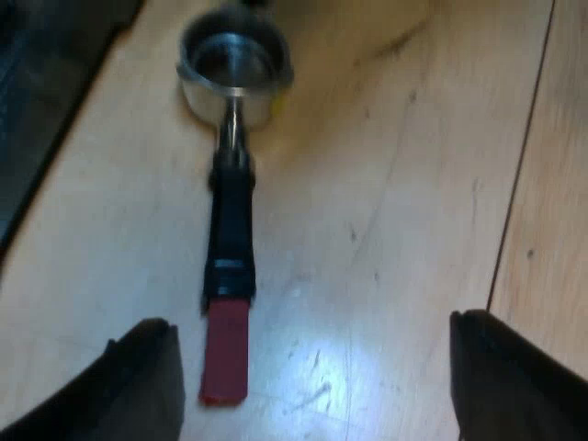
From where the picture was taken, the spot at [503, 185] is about 0.329m away.
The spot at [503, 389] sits 0.094m from the camera.
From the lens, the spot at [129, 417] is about 0.090m away.
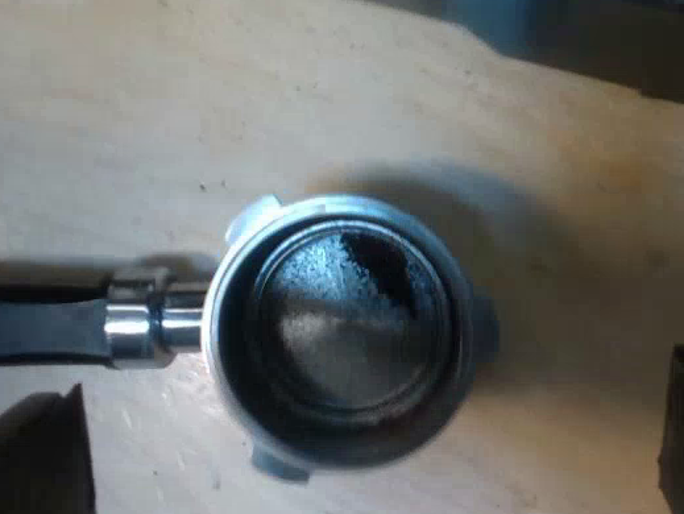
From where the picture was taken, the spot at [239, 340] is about 0.188m away.
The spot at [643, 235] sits 0.197m from the camera.
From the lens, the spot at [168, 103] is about 0.219m away.
